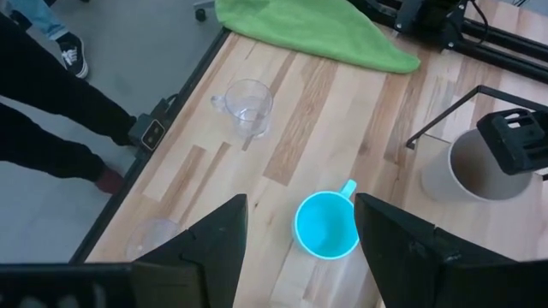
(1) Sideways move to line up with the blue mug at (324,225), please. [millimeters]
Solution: 66 to the right
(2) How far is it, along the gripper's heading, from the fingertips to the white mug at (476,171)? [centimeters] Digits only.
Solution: 24.2
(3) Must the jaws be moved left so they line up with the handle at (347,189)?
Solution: No.
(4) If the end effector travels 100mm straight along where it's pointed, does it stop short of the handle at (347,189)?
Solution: Yes.
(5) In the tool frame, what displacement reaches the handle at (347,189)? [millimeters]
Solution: 89 to the right, 124 down, 248 forward
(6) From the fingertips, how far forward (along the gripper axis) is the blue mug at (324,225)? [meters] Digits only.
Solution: 0.272
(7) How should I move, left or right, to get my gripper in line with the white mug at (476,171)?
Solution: right
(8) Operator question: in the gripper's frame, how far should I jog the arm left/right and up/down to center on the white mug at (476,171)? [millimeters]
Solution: 258 to the right, 94 down
